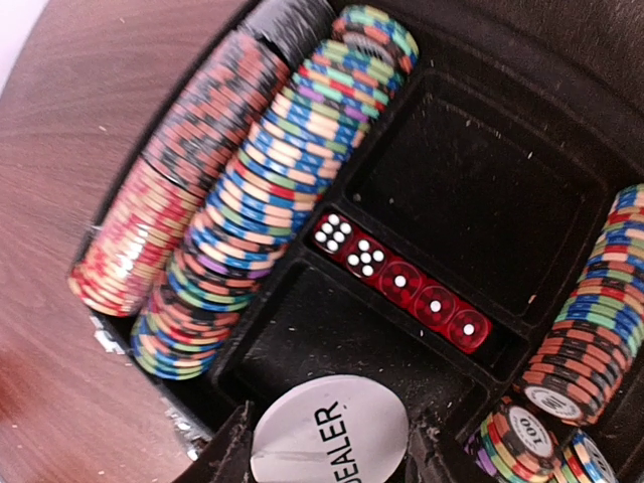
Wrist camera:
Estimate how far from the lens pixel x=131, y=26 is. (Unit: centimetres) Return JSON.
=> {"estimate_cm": 20.9}
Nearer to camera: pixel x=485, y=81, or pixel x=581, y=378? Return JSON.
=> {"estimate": "pixel x=581, y=378"}
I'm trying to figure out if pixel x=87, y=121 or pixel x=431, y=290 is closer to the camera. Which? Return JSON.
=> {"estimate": "pixel x=431, y=290"}
